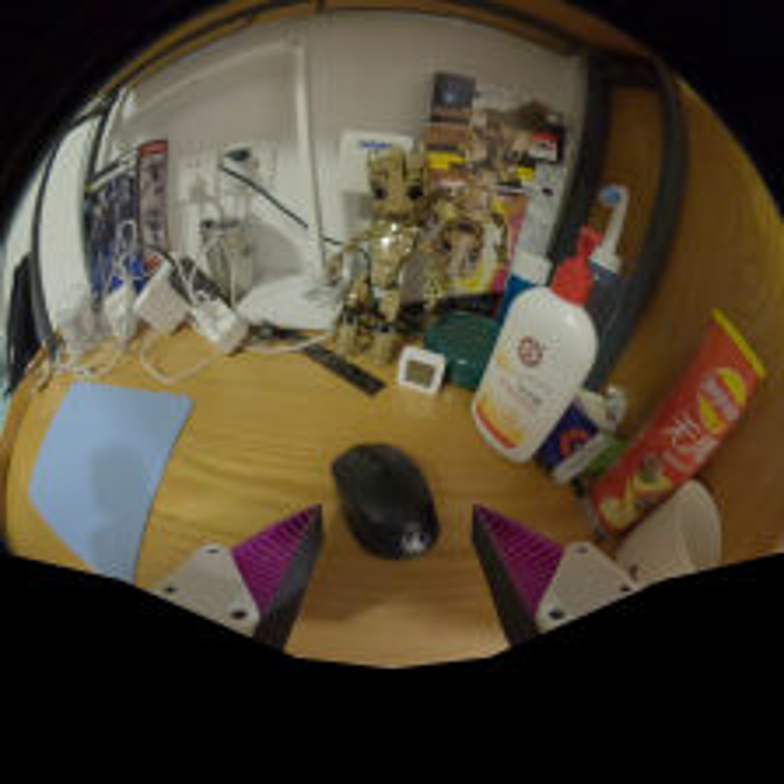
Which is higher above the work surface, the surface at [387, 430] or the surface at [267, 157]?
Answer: the surface at [267, 157]
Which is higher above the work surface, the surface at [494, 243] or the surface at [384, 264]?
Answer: the surface at [494, 243]
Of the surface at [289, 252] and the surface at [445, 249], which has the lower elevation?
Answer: the surface at [289, 252]
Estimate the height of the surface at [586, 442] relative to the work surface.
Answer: approximately 3 centimetres
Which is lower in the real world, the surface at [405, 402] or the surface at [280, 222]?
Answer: the surface at [405, 402]
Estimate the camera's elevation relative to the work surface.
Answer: approximately 22 centimetres
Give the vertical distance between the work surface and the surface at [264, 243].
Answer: approximately 8 centimetres
